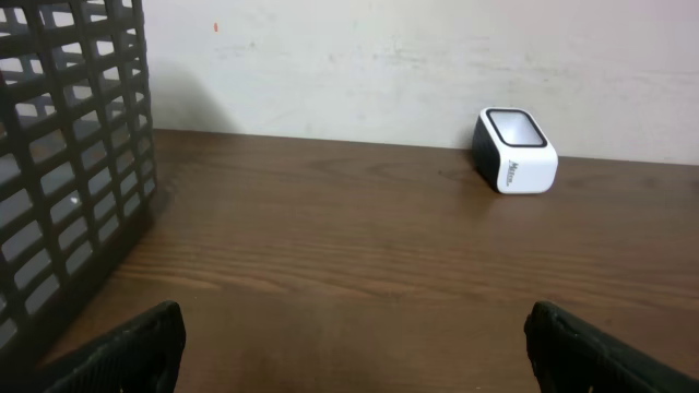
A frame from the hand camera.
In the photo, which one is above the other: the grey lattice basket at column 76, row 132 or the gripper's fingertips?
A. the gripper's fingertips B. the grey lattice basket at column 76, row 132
B
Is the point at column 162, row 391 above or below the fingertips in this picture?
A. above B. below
B
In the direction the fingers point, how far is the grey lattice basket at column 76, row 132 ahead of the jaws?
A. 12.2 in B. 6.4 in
B
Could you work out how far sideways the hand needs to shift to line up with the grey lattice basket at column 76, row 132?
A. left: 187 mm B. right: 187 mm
A
